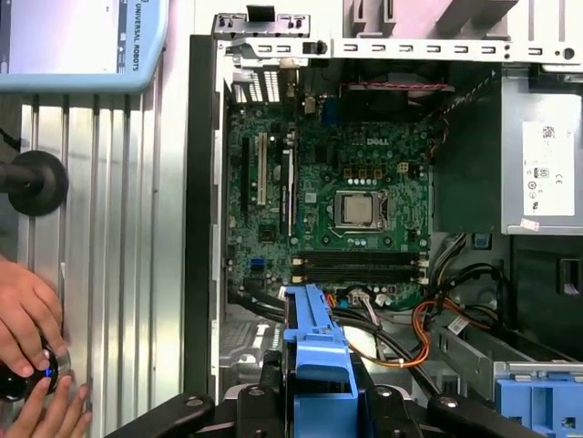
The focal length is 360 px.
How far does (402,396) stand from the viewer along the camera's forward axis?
4.18 inches

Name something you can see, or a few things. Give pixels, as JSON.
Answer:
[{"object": "orange cables", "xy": [419, 329]}]

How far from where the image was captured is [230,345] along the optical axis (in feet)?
1.131

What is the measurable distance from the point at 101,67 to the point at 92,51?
0.024 meters

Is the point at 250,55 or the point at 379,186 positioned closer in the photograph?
the point at 250,55

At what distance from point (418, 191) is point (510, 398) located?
9.34 inches

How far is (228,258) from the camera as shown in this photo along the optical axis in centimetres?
42.7

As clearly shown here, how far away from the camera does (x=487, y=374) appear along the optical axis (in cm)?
29.9

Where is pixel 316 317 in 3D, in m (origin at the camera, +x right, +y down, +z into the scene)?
(0.011, 0.043, 0.166)

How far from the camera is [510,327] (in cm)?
42.7

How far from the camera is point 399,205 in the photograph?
1.433 ft

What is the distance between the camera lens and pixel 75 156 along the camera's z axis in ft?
1.499

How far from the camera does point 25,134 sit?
45.7 cm

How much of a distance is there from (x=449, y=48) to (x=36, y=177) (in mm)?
469

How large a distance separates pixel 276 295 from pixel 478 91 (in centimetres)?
30.1

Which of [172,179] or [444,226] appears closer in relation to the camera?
[444,226]

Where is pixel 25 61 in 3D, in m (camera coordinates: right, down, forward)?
(-0.321, -0.195, 0.429)

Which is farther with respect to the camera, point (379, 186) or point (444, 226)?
point (379, 186)
